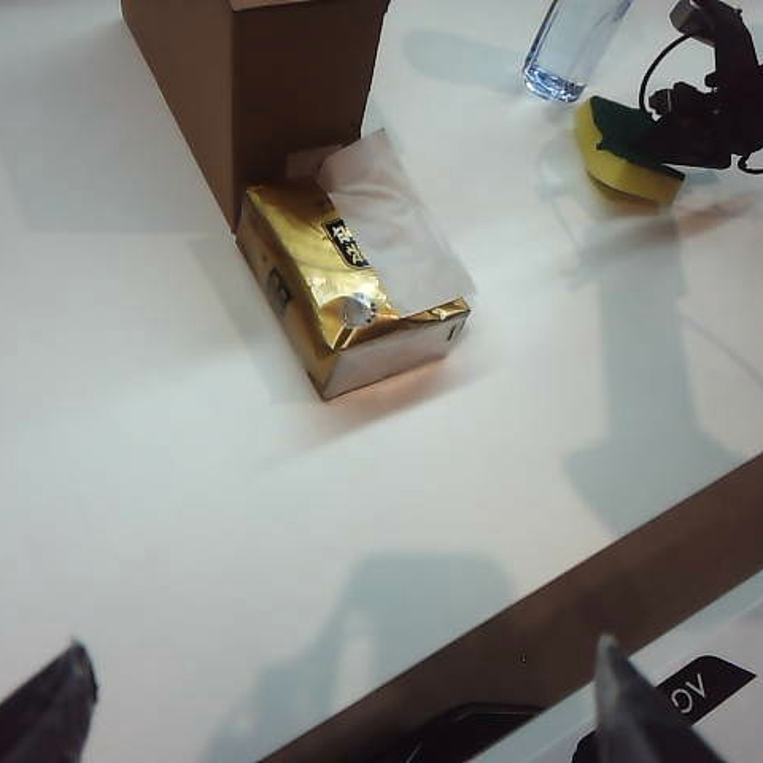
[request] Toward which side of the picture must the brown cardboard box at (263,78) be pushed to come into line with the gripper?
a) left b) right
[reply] b
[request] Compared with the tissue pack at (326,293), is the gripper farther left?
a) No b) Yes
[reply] a
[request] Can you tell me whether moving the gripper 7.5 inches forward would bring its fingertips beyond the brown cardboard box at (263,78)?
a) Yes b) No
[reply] b
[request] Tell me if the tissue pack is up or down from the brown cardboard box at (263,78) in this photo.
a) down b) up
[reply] a
